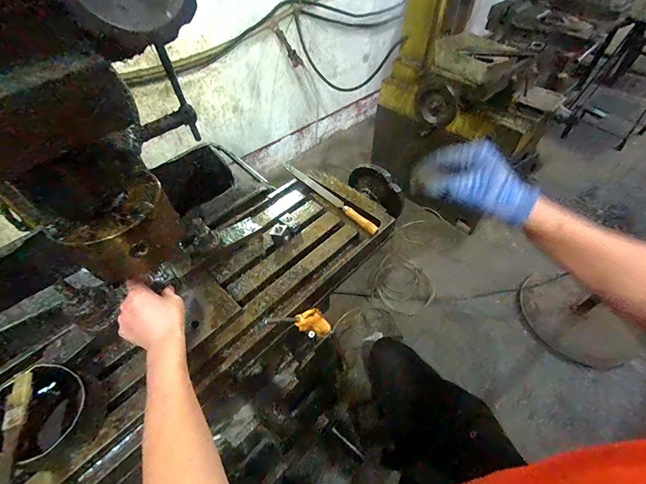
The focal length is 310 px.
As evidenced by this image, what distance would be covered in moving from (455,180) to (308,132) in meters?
1.971

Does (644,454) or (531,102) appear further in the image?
(531,102)

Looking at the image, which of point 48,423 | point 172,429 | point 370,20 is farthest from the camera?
point 370,20

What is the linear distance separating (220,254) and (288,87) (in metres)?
1.637

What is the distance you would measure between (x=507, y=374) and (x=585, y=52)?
1.281 metres

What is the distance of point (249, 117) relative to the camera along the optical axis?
180.1 cm

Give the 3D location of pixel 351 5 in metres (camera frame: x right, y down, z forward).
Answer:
(0.166, -1.396, 1.841)

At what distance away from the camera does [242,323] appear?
1.585 feet

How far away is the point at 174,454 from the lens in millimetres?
272

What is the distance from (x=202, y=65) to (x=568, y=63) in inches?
60.65

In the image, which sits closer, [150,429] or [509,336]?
[150,429]

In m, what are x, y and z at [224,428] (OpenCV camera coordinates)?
(-0.171, 0.324, 0.541)

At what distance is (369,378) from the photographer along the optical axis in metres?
0.662

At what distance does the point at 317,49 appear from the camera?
183.7 cm

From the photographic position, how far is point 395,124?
180.1 cm

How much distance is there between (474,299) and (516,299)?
0.555 ft

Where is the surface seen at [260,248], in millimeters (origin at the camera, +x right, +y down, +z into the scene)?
(-115, 12, 574)

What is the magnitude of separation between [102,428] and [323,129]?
213.4cm

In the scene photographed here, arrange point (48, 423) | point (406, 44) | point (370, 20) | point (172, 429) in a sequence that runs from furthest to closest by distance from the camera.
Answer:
point (370, 20) > point (406, 44) > point (48, 423) > point (172, 429)

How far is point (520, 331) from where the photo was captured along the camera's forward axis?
4.418 feet

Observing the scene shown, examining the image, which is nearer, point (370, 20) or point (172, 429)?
point (172, 429)

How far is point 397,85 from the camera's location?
163.1cm

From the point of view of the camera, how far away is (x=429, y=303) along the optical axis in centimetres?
148.9
